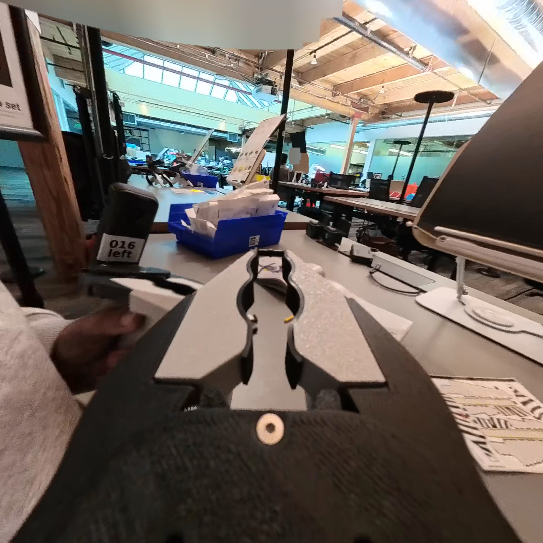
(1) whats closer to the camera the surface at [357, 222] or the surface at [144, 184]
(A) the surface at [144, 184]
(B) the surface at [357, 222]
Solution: A
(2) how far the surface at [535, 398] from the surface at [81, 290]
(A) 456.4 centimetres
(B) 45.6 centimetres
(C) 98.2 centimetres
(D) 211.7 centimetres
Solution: D
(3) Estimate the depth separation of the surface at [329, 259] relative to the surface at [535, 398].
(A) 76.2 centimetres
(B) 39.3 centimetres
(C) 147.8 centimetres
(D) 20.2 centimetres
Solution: B
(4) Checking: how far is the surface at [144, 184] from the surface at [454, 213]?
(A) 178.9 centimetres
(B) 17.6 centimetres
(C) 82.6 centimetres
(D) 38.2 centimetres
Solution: A
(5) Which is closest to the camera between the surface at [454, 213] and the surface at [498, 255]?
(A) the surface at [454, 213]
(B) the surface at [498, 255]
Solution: B
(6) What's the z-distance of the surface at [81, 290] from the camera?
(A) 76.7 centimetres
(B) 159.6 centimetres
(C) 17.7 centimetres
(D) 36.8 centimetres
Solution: B
